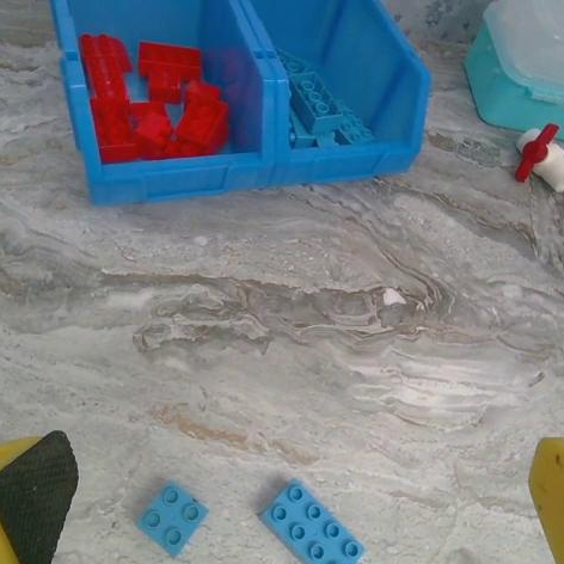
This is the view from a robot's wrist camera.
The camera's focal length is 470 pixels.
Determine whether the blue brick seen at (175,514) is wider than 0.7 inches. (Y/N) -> Y.
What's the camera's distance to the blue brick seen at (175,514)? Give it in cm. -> Depth: 28.5 centimeters.
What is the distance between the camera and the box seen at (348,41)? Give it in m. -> Estimated at 0.520 meters.
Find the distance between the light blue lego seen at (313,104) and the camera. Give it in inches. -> The depth is 18.0 inches.
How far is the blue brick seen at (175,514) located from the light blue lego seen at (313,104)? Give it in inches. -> That's roughly 14.7 inches.
